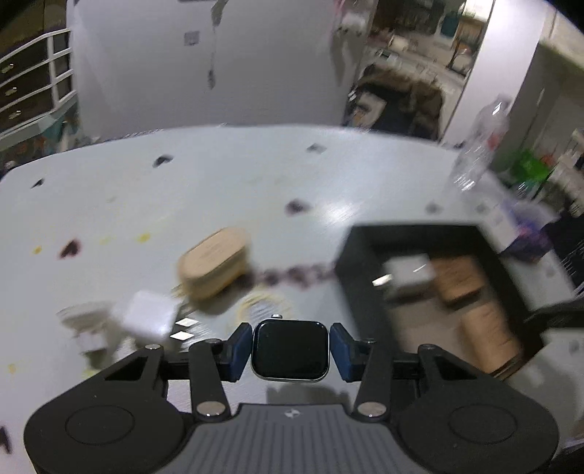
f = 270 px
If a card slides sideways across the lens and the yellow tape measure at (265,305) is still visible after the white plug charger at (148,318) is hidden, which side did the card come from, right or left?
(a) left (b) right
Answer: (a)
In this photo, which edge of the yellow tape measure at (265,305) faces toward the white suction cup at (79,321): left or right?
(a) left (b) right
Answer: (a)
